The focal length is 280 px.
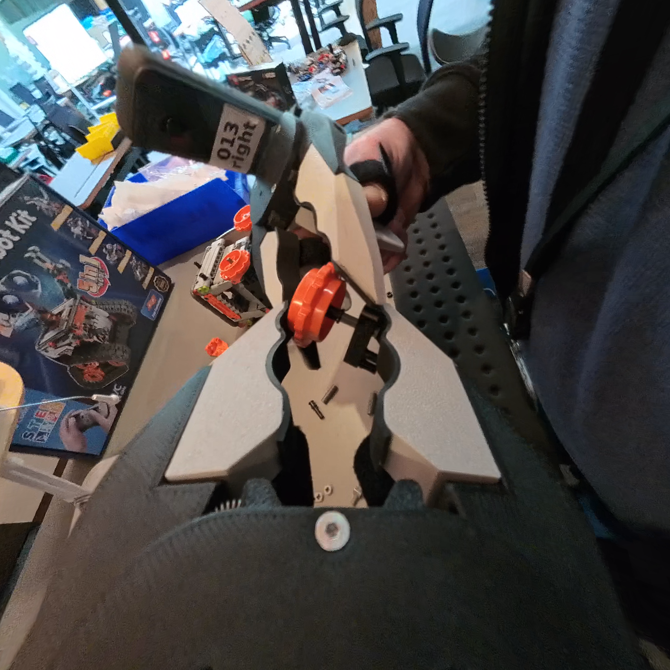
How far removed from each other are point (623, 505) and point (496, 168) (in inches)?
8.42

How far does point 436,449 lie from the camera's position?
0.067 meters

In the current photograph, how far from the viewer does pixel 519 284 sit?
0.690ft

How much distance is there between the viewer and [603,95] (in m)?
0.113

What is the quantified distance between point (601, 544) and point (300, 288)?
0.272 m

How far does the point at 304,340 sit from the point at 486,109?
186 mm

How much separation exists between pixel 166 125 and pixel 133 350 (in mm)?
398

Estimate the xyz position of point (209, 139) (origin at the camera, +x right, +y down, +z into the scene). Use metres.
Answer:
(-0.078, -0.121, 0.175)

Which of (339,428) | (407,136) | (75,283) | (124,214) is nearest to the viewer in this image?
(407,136)

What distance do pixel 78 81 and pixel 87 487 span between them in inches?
246.08

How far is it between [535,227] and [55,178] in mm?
3239

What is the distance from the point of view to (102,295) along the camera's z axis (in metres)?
0.422

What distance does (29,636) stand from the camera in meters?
0.042

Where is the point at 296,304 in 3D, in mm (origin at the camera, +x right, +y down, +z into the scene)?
(-16, -12, 115)

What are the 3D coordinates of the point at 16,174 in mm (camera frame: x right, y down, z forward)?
(-2646, -1327, 2345)

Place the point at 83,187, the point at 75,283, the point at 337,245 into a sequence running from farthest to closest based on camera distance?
the point at 83,187 → the point at 75,283 → the point at 337,245

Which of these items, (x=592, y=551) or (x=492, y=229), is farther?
(x=492, y=229)

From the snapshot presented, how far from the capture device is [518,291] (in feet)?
0.703

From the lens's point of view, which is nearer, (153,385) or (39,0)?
(153,385)

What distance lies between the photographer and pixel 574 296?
143mm

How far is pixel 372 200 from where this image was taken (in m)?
0.152

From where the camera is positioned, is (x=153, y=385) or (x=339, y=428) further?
(x=153, y=385)

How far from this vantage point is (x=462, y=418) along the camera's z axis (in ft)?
0.244
